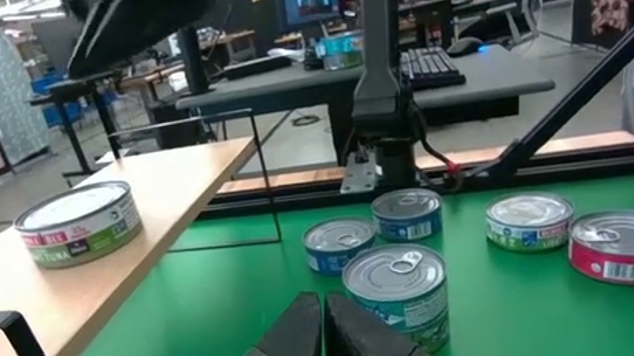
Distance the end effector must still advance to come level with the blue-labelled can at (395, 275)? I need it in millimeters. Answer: approximately 237 mm
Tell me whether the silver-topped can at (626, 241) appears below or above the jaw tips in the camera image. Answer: above
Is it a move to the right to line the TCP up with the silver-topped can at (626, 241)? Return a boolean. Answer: true
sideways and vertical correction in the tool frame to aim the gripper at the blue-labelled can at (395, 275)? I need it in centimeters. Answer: right 8.3 cm; down 10.5 cm
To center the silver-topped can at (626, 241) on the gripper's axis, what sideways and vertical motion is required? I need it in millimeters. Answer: right 297 mm; down 87 mm
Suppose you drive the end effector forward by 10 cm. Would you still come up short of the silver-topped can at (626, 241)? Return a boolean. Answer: true
